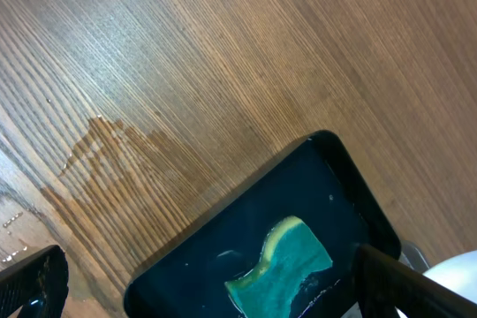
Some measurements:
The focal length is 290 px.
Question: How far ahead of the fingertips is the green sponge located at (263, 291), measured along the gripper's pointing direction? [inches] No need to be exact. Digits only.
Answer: 5

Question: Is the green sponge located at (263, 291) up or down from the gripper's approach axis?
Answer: down

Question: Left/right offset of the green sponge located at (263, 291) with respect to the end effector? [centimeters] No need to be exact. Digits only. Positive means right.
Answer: 6

